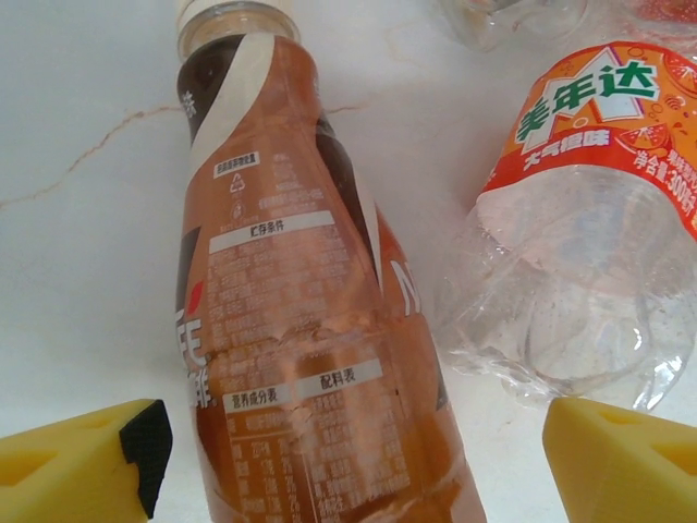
What's the depth of the brown bottle at (306, 328) in this frame, in mm? Answer in a sentence.
The distance from the camera to the brown bottle at (306, 328) comes out to 79mm.
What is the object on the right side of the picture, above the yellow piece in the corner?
It is a clear plastic bottle with an orange and red label.
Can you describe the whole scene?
A bottle with a brown wrapper lies in the middle of a pale surface with thin reddish vein-like lines. A clear plastic bottle with an orange label is to its right, with more clear plastic at the top right. Two yellow gripper fingers show at the bottom corners.
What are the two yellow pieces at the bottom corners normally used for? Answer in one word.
Gripping
Checking: how far is the spot at (339, 33) from my camera right now, in mm? Answer in a sentence.
The depth of the spot at (339, 33) is 143mm.
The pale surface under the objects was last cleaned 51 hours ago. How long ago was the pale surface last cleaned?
The pale surface was last cleaned 51 hours ago.
The spot at (339, 33) to the brown bottle at (306, 328), how far, in mm? Answer in a sentence.
The real-world distance between the spot at (339, 33) and the brown bottle at (306, 328) is approximately 110mm.
